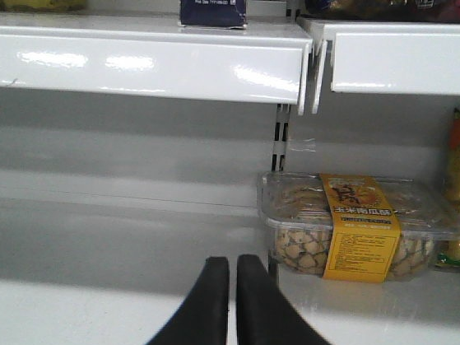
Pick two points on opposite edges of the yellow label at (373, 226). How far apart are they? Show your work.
Physical span ≈ 7.3 cm
Opposite edges: (333, 228), (399, 226)
Span in pixels = √((399 - 333)² + (228 - 226)²) = 66 px
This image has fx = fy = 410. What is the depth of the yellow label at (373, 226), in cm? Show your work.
Depth = focal length × physical span / span in pixels = 410 × 7.3 / 66 = 45.3 cm
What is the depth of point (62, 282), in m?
0.499
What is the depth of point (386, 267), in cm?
48.0
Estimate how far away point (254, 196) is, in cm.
63.5
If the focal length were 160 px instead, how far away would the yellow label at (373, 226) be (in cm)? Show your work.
Depth = focal length × physical span / span in pixels = 160 × 7.3 / 66 = 17.7 cm
